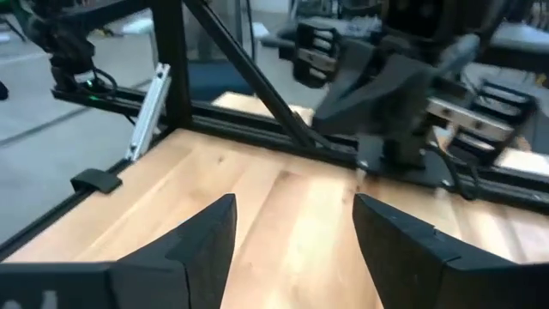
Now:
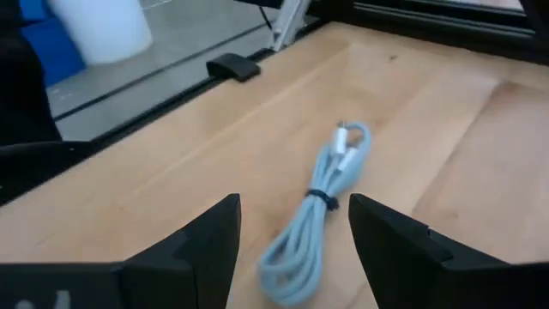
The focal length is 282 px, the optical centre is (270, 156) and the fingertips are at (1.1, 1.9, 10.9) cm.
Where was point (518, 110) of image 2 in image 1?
[287, 191]
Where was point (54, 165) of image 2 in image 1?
out of view
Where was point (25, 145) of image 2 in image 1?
out of view
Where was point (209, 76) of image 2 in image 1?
[75, 192]
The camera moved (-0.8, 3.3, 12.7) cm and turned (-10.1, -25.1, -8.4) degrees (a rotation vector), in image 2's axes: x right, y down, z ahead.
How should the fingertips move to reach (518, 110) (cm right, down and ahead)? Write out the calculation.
Same point in image 1: (287, 191)
Lens distortion: small
Corrected for the turn = (287, 191) rotated by (10.1, 25.1, 8.4) degrees = (420, 154)
Shift in x = 420 - 518 = -98 px
Pixels from centre = 420 - 270 = 150 px
Depth = (focal length · move right - pixels from centre · move ahead) / shift = (282 · (-0.8) - 150 · 12.7) / (-98) = (-225.6 - 1905) / (-98) = -2130.6 / (-98) = 21.7 cm
Right of the camera ≈ 19.3 cm
Down from the camera ≈ -3.6 cm
Offset = (right, down, depth) - fingertips = (19.3, -3.6, 21.7) - (1.1, 1.9, 10.9) = (18.2, -5.5, 10.8) cm
Is that point where the fingertips would close? no
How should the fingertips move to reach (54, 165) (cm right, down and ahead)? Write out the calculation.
Same point in image 1: out of view, so can't triangulate
Depth ≈ 19.9 cm
Right of the camera ≈ -15.5 cm
Down from the camera ≈ 0.6 cm
Offset = (right, down, depth) - fingertips = (-15.5, 0.6, 19.9) - (1.1, 1.9, 10.9) = (-16.6, -1.3, 9.0) cm
Is that point where the fingertips would close? no
